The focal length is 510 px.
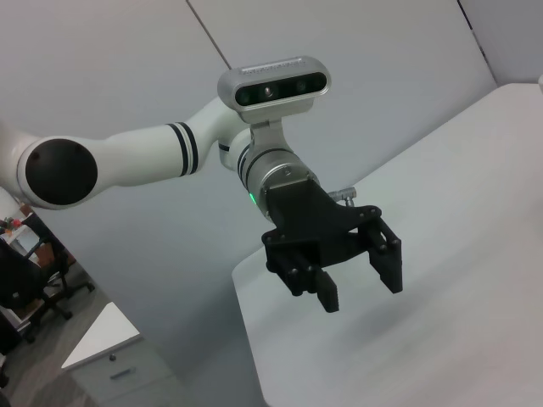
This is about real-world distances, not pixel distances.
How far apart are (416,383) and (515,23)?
629mm

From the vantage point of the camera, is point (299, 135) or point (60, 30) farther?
point (299, 135)

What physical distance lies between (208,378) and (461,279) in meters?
0.615

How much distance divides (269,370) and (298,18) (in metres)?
0.572

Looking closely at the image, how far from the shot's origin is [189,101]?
0.853m

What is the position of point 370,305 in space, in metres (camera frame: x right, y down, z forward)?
(0.107, 0.116, 0.589)

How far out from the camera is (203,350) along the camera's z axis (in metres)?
0.973

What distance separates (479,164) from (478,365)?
1.244ft

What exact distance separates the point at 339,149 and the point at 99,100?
41.6 cm

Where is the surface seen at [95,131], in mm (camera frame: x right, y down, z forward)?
(-292, -117, 832)

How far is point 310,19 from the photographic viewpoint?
2.847 feet

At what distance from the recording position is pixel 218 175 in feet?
2.943

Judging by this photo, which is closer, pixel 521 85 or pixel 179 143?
pixel 179 143

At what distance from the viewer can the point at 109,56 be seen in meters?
0.807

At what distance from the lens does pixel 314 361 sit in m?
0.561

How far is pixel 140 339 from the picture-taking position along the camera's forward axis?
1523mm

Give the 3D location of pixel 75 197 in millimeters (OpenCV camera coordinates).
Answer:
(-198, -6, 506)

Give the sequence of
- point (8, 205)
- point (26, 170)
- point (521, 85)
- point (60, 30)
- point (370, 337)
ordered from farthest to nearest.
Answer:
1. point (8, 205)
2. point (521, 85)
3. point (60, 30)
4. point (370, 337)
5. point (26, 170)

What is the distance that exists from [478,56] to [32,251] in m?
4.494

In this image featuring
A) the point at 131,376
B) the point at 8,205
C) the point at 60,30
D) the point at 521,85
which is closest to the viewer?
the point at 60,30

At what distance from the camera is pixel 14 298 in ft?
13.722

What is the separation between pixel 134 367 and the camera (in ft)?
5.137

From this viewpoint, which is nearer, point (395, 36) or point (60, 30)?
point (60, 30)
